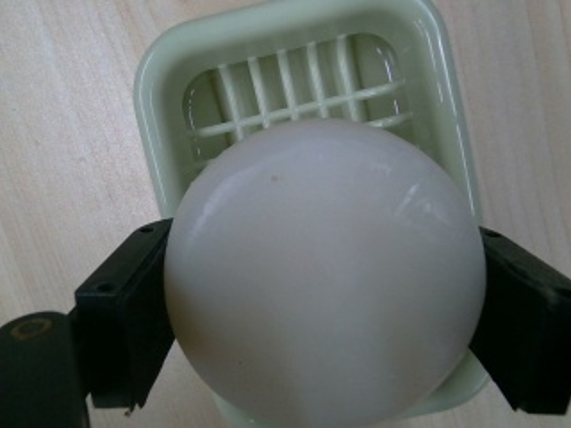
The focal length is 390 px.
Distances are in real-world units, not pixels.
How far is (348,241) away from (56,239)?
0.115 m

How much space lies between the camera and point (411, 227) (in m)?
0.070

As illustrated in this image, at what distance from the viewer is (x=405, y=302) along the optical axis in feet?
0.236

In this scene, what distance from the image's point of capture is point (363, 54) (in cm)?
12.1

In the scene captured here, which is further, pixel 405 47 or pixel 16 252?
pixel 16 252

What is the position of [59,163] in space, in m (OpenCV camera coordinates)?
(-0.079, -0.018, 0.133)

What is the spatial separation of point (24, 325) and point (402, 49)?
0.109m

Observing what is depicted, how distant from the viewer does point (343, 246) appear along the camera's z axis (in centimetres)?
7.0

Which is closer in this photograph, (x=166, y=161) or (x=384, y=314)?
(x=384, y=314)

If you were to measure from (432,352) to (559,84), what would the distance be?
115 millimetres

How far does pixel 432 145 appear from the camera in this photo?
0.107m

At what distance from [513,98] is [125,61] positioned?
134 millimetres

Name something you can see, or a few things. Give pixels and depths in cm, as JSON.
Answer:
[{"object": "white ball", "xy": [325, 268], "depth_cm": 7.0}, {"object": "green basket", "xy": [166, 107], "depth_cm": 10.3}]

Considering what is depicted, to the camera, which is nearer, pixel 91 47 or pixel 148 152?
pixel 148 152

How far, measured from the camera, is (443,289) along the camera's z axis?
2.86 inches

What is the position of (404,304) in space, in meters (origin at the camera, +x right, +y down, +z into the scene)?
(0.022, 0.017, 0.072)

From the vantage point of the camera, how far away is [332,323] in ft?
0.235

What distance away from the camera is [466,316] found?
0.075 meters
